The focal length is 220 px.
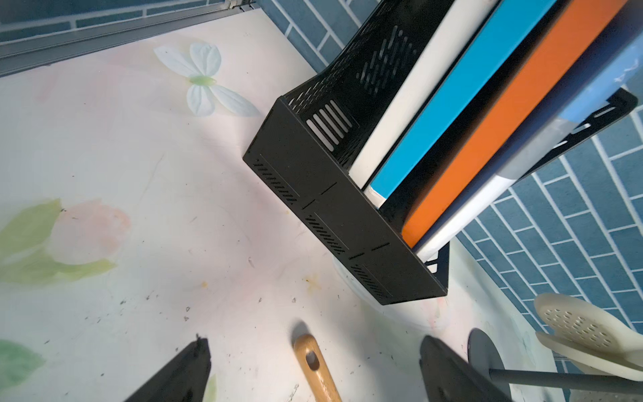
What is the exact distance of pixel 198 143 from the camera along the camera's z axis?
235 millimetres

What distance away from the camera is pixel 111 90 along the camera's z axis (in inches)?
8.09

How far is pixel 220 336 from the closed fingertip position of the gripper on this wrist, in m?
0.126

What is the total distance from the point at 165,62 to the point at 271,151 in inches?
6.09

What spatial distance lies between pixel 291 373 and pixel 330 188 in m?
0.167

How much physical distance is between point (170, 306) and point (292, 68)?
0.379 meters

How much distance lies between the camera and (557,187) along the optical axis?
0.423 meters

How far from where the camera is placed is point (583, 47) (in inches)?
4.79

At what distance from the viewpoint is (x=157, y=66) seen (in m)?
0.242

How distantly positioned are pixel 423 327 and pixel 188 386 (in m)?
0.362

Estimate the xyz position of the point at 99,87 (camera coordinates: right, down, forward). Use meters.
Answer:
(-0.191, -0.107, 0.201)

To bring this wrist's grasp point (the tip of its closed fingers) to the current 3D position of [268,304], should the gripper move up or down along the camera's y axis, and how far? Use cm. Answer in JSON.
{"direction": "down", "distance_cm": 3.0}

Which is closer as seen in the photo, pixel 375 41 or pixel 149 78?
pixel 149 78

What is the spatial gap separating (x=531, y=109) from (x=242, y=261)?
0.245m

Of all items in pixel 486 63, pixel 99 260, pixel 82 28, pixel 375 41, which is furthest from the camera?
pixel 375 41

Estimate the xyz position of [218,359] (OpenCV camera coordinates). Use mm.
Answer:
(-76, 107, 179)

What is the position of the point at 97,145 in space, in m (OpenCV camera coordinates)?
(-0.176, -0.053, 0.183)

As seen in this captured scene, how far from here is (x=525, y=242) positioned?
514 mm

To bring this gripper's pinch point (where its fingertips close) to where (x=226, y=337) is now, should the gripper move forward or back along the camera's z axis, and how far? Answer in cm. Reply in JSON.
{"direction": "forward", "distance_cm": 9.2}

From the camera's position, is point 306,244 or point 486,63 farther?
point 306,244

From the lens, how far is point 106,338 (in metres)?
0.147

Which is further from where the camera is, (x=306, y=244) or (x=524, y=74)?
(x=306, y=244)

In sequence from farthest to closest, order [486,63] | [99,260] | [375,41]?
[375,41] → [99,260] → [486,63]

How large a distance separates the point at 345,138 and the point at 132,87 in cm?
29.5

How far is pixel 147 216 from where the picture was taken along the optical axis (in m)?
0.185

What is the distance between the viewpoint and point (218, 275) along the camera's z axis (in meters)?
0.201

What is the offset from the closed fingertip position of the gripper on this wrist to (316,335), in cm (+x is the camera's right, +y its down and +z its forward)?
(0.2, 6.7, 14.0)
